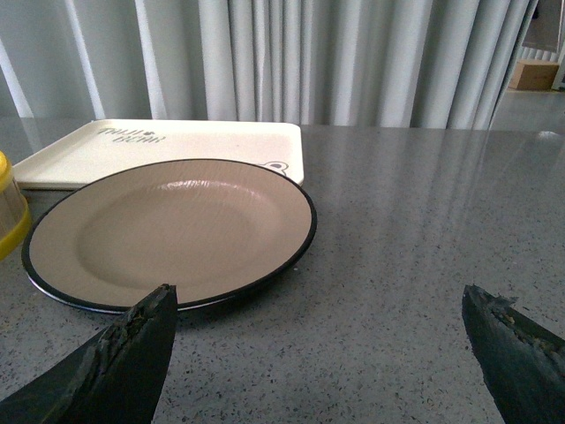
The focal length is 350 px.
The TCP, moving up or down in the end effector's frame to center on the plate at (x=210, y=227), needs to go 99 mm down.
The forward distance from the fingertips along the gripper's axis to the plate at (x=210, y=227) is 195 mm.
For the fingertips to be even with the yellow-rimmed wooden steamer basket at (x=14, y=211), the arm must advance 211 mm.
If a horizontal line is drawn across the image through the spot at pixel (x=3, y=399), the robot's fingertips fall above it.
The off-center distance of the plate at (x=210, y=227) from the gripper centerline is 74 mm to the left.
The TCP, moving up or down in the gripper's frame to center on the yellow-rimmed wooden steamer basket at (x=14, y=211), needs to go 91 mm down.
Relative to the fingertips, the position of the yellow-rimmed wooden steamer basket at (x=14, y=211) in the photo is higher.
